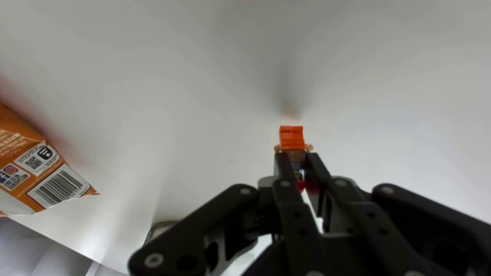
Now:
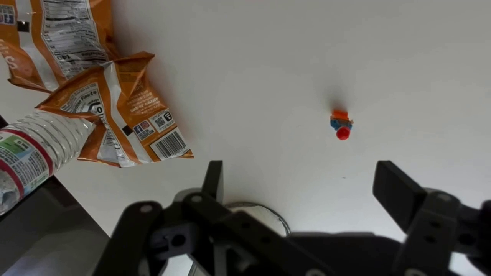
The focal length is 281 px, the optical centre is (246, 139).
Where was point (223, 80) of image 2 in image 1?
[111, 109]
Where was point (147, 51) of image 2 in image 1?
out of view
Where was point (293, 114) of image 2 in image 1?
[218, 150]
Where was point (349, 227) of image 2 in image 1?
hidden
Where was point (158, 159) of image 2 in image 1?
[42, 208]
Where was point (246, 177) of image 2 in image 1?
[175, 201]
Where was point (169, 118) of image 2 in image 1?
[48, 155]
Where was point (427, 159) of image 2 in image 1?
hidden
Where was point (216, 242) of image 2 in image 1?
on the gripper
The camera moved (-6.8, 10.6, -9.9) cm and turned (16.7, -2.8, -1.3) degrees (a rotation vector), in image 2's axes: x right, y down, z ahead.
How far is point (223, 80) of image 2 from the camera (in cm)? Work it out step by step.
In image 1: (111, 109)
Lens distortion: small
Without the rotation = (111, 109) rotated by (-16.7, 2.8, 1.3) degrees = (126, 188)
Shift in y = 188 - 80 = 108 px
Pixels from centre = 188 - 139 = 49 px
Depth = (focal length * move down - pixels from centre * move ahead) / shift = (281 * 10.6 - 49 * (-9.9)) / 108 = (2978.6 - (-485.1)) / 108 = 3463.7 / 108 = 32.1 cm
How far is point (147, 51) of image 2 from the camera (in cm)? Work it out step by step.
In image 1: out of view, so can't triangulate
Depth by eye: about 31.7 cm
